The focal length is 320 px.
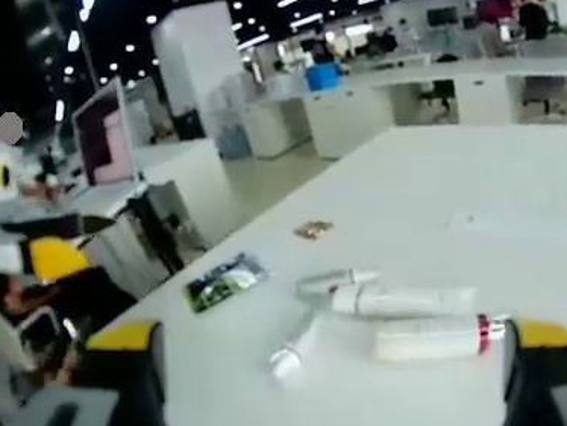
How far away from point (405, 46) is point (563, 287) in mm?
5533

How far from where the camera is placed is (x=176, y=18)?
150.89 inches

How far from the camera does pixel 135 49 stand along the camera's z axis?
4.917 meters

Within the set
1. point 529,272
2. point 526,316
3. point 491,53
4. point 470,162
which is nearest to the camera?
point 526,316

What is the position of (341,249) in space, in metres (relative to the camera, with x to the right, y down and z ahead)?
(0.102, 0.065, 0.552)

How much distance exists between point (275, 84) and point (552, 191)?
3415 mm

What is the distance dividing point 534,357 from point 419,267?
40.6 cm

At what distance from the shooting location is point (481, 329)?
0.265 m

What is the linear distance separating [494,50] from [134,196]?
163.57 inches

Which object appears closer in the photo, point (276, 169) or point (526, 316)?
point (526, 316)

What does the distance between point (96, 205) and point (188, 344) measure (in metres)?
0.408

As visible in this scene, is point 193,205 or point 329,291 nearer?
point 329,291

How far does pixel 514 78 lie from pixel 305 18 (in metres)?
4.553

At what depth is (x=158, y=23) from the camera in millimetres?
4086

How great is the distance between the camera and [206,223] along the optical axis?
2218 mm

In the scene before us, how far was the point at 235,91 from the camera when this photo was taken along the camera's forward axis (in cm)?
395.7

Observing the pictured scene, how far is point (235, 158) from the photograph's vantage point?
4569 millimetres

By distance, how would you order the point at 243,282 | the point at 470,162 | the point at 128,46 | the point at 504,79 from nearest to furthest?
the point at 243,282 → the point at 470,162 → the point at 504,79 → the point at 128,46

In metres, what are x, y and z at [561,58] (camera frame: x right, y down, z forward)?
(2.554, -1.421, 1.829)

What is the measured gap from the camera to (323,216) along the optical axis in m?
0.689

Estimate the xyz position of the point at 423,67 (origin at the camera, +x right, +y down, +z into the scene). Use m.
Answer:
(1.440, -1.529, 2.838)

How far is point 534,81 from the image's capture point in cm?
205.2

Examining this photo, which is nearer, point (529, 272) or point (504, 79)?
point (529, 272)
